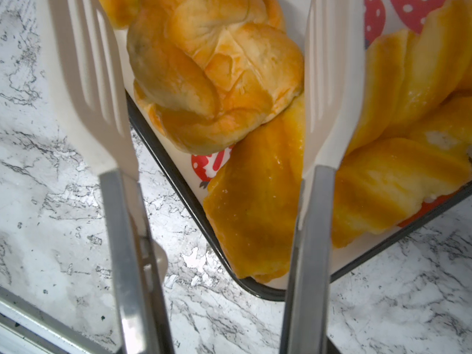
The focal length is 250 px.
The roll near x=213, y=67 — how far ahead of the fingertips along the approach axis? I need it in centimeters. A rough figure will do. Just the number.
7

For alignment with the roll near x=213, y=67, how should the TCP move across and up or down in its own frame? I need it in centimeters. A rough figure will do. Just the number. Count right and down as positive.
(-1, -8)

